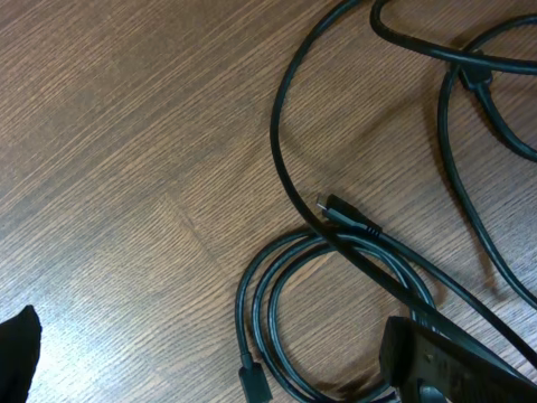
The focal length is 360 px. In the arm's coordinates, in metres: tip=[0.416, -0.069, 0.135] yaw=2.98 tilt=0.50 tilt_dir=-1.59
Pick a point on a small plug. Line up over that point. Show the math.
Small plug: pixel (339, 212)
Going straight down, the gripper lands at: (233, 268)
Offset right in the image ≈ 0.066 m
Offset up in the image ≈ 0.037 m
Image right, in the arm's axes = (cos(yaw), sin(yaw)) = (cos(2.98), sin(2.98)) = (-0.987, 0.161)
Image up, in the arm's axes = (-sin(yaw), cos(yaw)) = (-0.161, -0.987)
Move = offset right × image right + offset up × image up = 0.066 × (-0.987, 0.161) + 0.037 × (-0.161, -0.987) = (-0.071, -0.026) m
Goal = tip + move = (0.416, -0.069) + (-0.071, -0.026) = (0.345, -0.095) m
Distance to move = √((-0.071)² + (-0.026)²) = 0.076 m
Already lined up (within 0.02 m)? 0.076 ≥ 0.02, so no
